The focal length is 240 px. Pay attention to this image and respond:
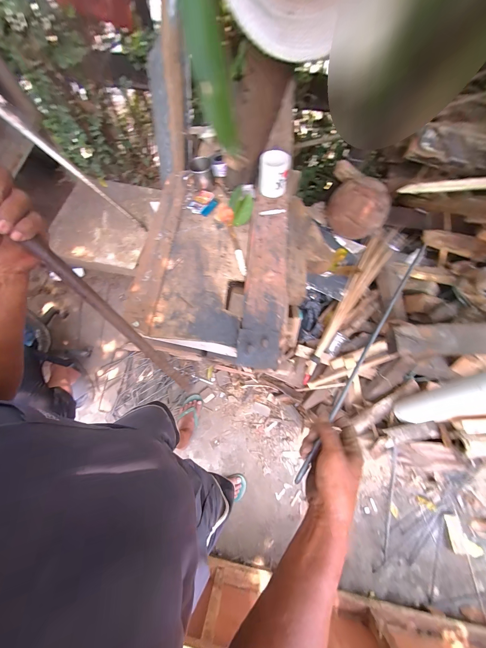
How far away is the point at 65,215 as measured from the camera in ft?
4.736

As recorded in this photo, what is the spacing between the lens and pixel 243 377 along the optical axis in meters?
1.266

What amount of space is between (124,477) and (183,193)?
2.820ft

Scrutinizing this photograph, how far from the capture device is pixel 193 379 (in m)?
1.327

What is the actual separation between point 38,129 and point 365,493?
262.9cm

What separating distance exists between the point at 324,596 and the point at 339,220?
1059 millimetres

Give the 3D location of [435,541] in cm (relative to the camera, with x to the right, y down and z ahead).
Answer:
(79.5, 89.9, 98.7)

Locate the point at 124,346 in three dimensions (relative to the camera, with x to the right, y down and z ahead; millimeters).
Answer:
(-685, 129, 1383)

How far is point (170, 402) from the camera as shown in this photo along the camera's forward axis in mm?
1281

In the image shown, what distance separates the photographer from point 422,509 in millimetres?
1029

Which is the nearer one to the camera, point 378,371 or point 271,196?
point 271,196

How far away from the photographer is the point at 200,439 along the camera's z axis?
48.84 inches

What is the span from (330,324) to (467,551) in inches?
46.08

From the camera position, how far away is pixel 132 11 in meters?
1.088

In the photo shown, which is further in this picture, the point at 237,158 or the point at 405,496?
the point at 405,496

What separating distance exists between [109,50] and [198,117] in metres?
0.652

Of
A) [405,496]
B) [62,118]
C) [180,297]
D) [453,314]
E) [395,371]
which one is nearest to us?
[180,297]

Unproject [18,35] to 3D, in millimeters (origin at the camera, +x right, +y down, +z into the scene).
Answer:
(-939, -1207, 998)

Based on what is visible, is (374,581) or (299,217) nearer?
(299,217)

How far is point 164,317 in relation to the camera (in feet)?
2.159

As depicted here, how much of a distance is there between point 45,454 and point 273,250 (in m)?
0.625

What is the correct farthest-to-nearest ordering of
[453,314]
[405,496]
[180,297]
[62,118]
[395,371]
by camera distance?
[62,118], [405,496], [395,371], [453,314], [180,297]

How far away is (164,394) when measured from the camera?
128.6cm
